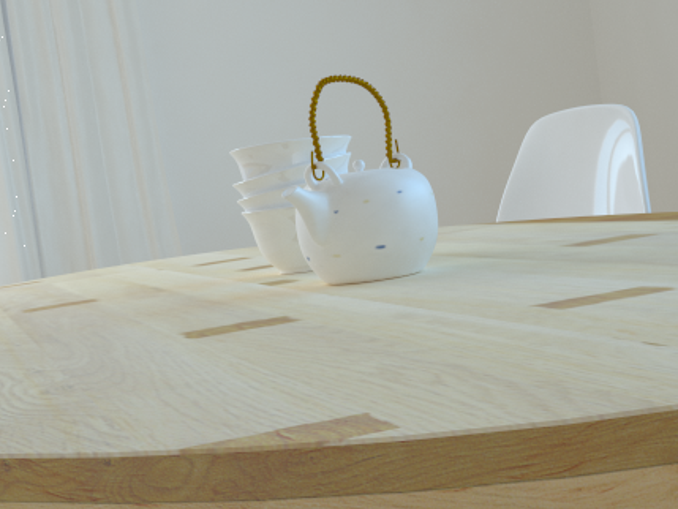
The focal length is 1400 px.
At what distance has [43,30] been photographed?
3.73m

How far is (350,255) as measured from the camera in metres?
1.39

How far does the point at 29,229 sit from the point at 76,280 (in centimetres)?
143

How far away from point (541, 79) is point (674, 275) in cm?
324

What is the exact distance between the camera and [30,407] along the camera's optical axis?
0.83 metres

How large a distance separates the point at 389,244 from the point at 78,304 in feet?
1.61

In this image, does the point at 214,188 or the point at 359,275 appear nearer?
the point at 359,275

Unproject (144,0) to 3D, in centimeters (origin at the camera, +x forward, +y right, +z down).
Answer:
(389, -54, -70)

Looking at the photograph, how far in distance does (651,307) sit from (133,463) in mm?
394

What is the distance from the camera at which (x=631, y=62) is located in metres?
4.08

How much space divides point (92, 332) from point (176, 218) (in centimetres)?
266

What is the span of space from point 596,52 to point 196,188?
4.26 ft

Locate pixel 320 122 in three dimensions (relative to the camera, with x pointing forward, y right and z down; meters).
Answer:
(4.03, -0.05, -0.38)

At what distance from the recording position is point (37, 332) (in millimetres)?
1365

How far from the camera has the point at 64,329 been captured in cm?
136

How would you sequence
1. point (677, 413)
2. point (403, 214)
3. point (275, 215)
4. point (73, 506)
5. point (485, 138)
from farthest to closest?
point (485, 138)
point (275, 215)
point (403, 214)
point (73, 506)
point (677, 413)

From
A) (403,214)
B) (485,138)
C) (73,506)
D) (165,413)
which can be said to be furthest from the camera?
(485,138)

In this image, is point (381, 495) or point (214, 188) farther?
point (214, 188)

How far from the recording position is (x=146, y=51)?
3891 millimetres

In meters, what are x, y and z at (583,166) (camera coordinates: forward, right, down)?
(2.65, 0.46, -0.16)

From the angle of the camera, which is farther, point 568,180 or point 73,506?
point 568,180

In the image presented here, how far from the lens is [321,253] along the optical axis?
4.61 feet

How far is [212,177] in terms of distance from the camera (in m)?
3.95
